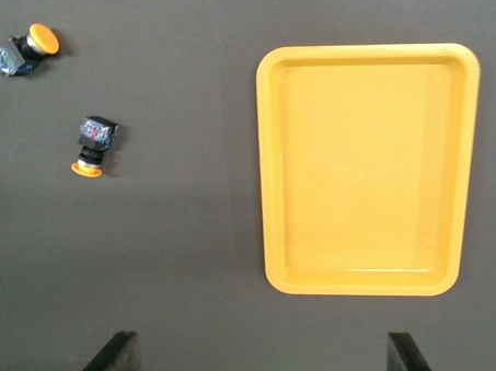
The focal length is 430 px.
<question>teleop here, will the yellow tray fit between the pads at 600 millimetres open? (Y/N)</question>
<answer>Y.</answer>
